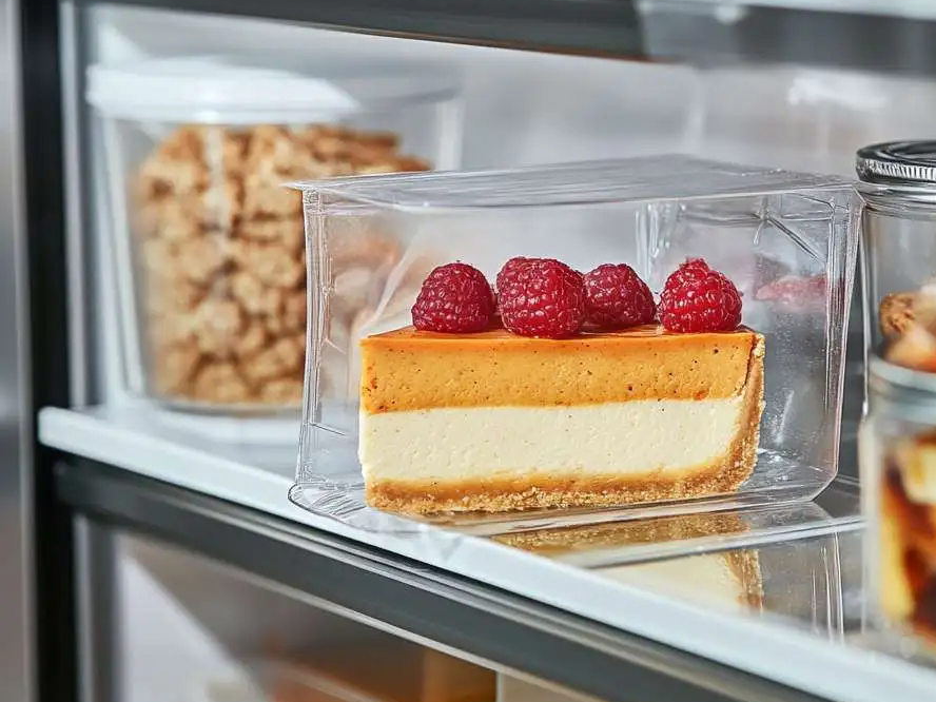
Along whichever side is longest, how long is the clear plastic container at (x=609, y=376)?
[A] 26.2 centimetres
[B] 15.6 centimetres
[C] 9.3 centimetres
B
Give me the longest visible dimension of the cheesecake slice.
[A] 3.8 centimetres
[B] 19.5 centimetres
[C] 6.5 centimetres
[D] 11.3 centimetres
D
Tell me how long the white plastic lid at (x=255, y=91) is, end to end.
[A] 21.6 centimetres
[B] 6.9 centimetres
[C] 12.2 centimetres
C
